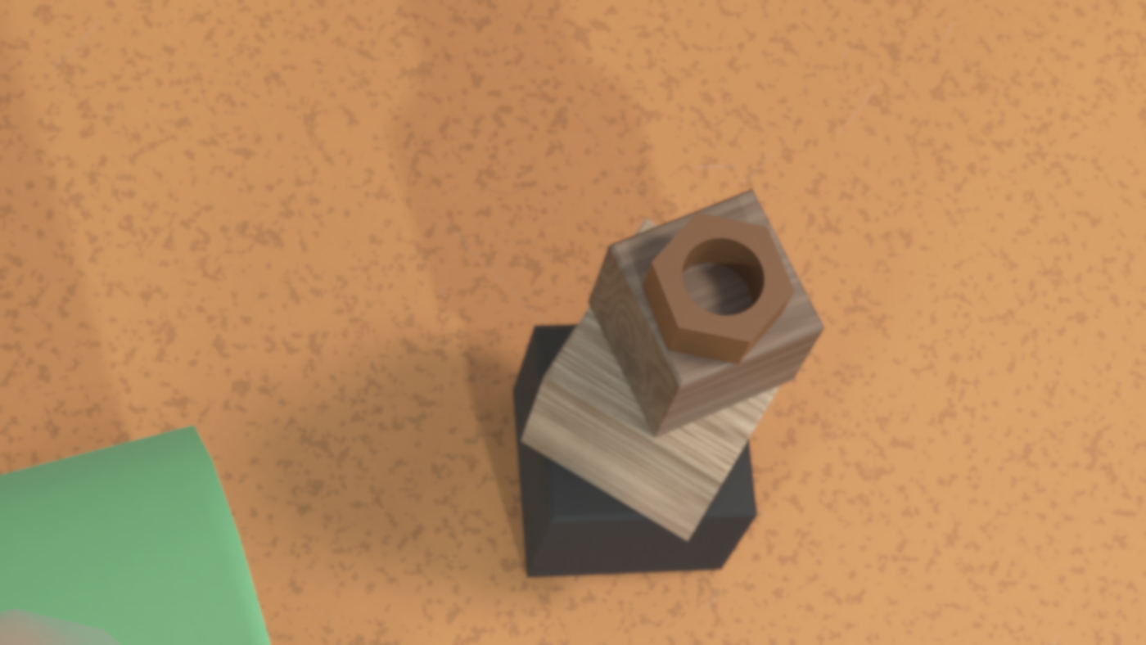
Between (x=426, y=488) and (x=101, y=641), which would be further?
(x=426, y=488)

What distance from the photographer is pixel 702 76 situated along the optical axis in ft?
2.417

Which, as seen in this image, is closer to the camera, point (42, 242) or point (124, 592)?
point (124, 592)

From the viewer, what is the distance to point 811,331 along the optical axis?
0.576 m

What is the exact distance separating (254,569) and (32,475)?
159 mm

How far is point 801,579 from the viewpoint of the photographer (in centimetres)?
69.0

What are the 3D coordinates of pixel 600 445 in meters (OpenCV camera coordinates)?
(0.006, 0.027, 0.617)

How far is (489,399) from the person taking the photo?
27.41 inches

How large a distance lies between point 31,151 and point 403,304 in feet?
0.334

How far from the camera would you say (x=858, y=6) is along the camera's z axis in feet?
2.463

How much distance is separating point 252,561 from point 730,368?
157 mm

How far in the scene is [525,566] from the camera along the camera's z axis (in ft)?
2.237

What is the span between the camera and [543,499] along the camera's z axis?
0.647 m

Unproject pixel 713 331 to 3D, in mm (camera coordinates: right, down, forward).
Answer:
(28, 2, 557)

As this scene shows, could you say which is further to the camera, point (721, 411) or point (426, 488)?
point (426, 488)

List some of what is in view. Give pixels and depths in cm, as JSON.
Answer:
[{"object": "nut", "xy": [732, 253], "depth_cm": 57.1}]

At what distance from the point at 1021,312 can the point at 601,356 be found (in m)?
0.164

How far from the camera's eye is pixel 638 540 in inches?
25.84
